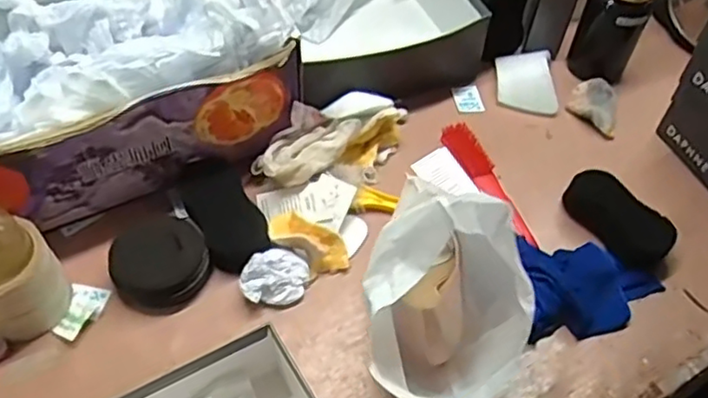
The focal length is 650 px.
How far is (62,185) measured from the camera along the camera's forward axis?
64.2cm

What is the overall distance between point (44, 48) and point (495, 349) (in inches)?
19.30

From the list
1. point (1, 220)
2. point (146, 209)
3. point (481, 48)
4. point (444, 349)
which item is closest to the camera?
point (444, 349)

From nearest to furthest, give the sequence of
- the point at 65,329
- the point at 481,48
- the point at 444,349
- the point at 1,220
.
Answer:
1. the point at 444,349
2. the point at 1,220
3. the point at 65,329
4. the point at 481,48

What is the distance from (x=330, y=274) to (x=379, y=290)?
0.23 m

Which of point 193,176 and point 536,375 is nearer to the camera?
point 536,375

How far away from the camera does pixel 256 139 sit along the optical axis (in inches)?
28.58

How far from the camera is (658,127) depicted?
791 mm

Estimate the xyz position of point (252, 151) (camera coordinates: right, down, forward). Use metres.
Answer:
(-0.111, -0.052, 0.727)

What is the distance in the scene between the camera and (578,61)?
0.86 meters

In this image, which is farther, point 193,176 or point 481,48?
point 481,48

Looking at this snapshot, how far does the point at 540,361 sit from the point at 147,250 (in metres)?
0.39

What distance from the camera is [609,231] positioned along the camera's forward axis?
686 mm

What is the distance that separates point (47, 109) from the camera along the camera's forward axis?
0.59m

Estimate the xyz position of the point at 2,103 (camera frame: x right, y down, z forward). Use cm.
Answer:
(-31.8, -8.5, 60.9)

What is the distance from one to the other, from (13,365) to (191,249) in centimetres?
18.6

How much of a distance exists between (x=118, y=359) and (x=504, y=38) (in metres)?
0.59

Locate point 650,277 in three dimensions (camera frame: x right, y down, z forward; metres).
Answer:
(0.312, 0.083, 0.668)

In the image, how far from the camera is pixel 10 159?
593 millimetres

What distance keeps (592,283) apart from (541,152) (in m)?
0.19

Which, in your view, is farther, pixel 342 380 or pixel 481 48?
pixel 481 48

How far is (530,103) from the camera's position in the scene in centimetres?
82.4

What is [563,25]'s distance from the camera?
842 millimetres
